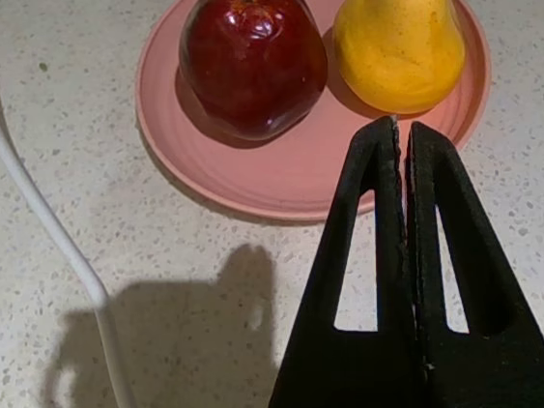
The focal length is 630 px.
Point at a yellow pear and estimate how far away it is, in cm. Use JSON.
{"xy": [397, 30], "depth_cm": 29.5}
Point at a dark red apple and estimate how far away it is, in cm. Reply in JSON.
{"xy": [251, 43], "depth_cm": 28.1}
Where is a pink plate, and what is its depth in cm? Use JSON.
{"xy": [269, 180], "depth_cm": 32.8}
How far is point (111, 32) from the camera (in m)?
0.396
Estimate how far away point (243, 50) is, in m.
0.282
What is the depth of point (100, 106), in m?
0.365
